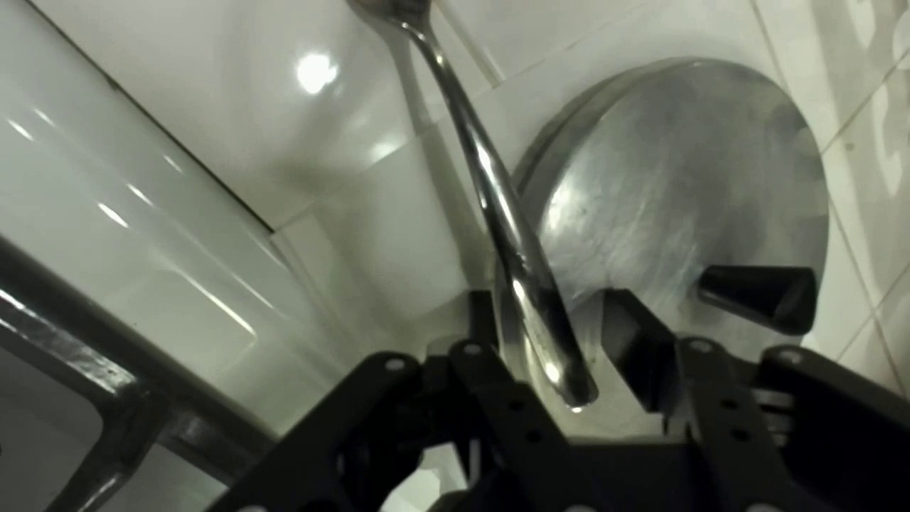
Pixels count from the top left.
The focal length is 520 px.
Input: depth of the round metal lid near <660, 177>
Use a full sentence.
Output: From the viewpoint of this photo, the round metal lid near <660, 177> is 17.2 cm away.
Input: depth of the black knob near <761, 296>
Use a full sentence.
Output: From the viewpoint of this photo, the black knob near <761, 296> is 16.9 cm away.
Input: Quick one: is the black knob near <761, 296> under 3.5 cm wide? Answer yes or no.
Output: Yes
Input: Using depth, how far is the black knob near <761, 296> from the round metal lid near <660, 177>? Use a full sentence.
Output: The round metal lid near <660, 177> lies at a distance from the black knob near <761, 296> of about 5.0 cm.
